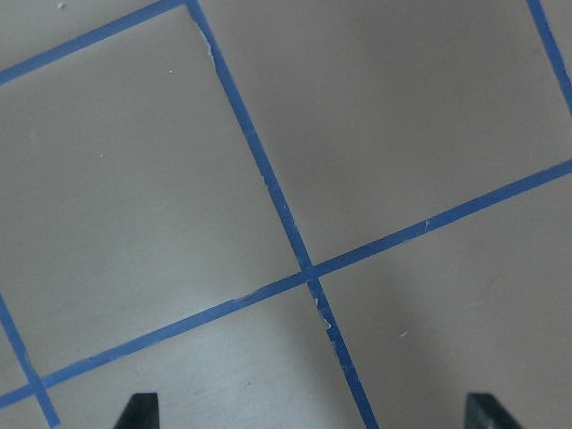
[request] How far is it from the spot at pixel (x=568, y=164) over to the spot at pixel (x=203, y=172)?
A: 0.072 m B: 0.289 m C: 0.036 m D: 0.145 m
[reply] B
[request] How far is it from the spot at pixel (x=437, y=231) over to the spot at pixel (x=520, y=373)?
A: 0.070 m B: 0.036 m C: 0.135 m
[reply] C
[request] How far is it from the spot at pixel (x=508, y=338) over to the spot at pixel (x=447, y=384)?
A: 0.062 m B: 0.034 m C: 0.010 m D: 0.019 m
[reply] A
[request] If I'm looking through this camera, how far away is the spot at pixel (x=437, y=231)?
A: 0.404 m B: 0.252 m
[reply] A
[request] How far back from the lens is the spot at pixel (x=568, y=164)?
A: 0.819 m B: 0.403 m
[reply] B
